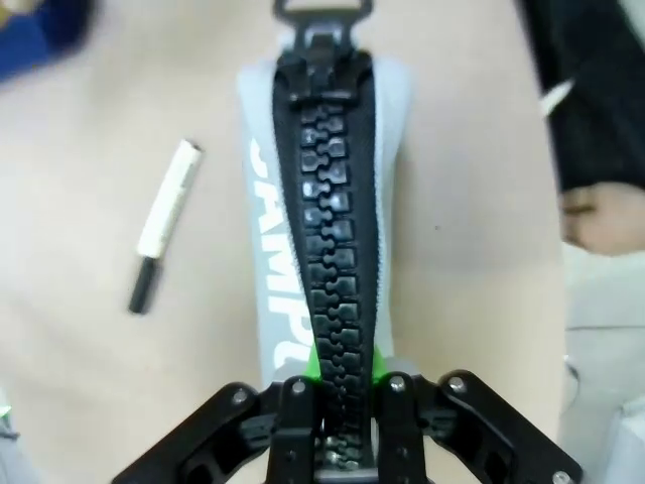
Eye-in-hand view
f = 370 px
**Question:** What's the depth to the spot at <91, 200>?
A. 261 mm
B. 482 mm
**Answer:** A

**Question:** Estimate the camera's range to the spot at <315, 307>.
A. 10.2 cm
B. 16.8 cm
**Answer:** A

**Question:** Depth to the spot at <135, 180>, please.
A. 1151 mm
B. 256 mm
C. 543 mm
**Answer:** B

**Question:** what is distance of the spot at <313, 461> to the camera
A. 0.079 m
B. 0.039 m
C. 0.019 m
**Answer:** A

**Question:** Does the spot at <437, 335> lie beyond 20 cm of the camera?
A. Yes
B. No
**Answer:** A

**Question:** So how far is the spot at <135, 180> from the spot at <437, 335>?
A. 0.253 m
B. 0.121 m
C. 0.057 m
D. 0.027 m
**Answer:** A

